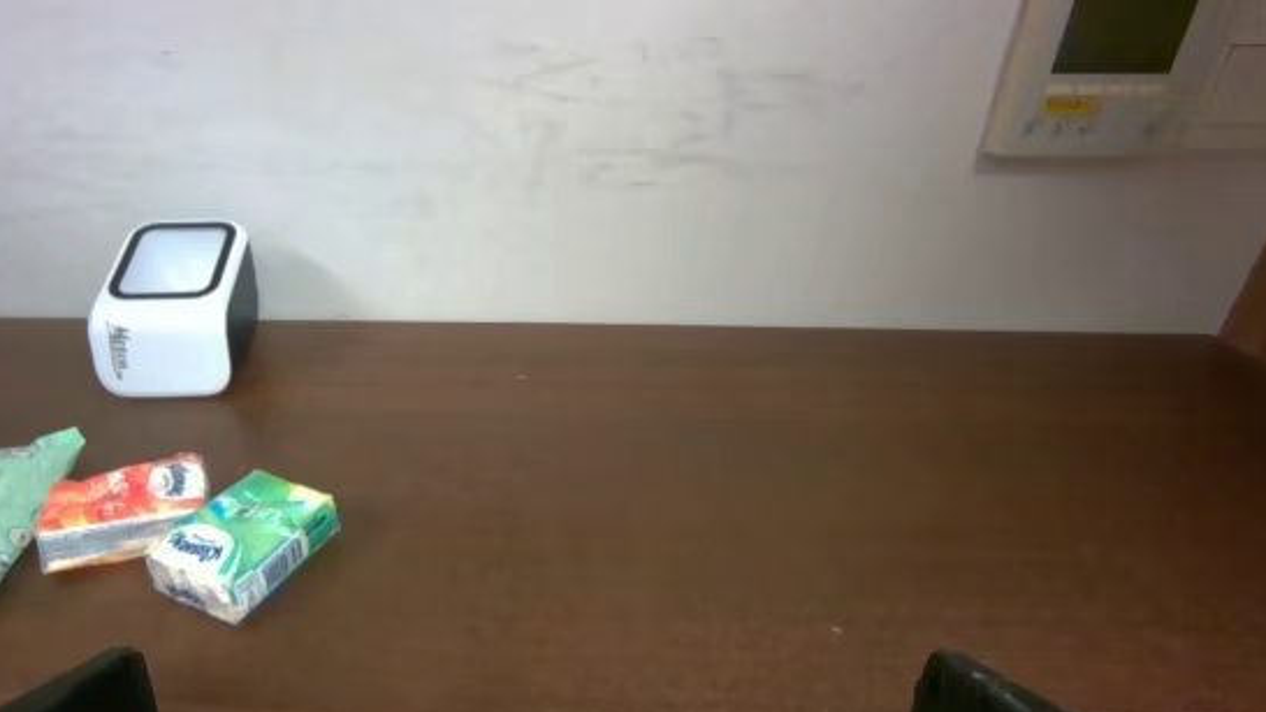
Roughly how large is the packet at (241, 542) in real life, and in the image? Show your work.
Real size ≈ 7.3 cm
Endpoints: (179, 599), (302, 487)
Size in the image = √((302 − 179)² + (599 − 487)²) = 166 px
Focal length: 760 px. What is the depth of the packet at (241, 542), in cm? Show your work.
Depth = focal length × real size / size in the image = 760 × 7.3 / 166 = 33.4 cm
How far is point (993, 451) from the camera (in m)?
0.46
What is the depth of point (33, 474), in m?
0.38
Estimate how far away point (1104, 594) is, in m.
0.35
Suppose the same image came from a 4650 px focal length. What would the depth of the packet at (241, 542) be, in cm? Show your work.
Depth = focal length × real size / size in the image = 4650 × 7.3 / 166 = 204.5 cm
